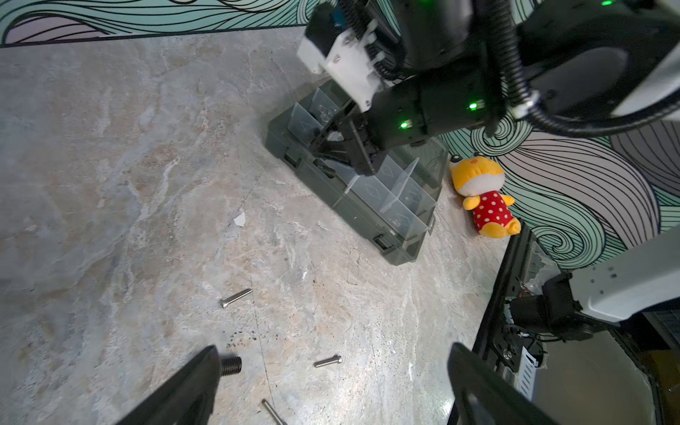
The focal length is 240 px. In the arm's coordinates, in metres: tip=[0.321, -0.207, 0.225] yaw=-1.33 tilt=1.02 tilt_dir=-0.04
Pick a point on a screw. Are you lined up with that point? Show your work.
Screw: pixel (336, 359)
Where the gripper would land if lowered vertically: (256, 353)
Gap right in the image ≈ 0.098 m
Gap up in the image ≈ -0.007 m
Image right, in the arm's axes = (cos(yaw), sin(yaw)) = (cos(-1.33), sin(-1.33)) = (0.238, -0.971)
Image up, in the arm's axes = (-sin(yaw), cos(yaw)) = (0.971, 0.238)
Move = gap right · image right + gap up · image up = 0.098 · (0.238, -0.971) + (-0.007) · (0.971, 0.238) = (0.017, -0.097) m
New position = tip + move = (0.321, -0.207) + (0.017, -0.097) = (0.338, -0.304) m
Distance to move = √(0.017² + (-0.097)²) = 0.098 m
Lined up (within 0.02 m)? 0.098 ≥ 0.02, so no
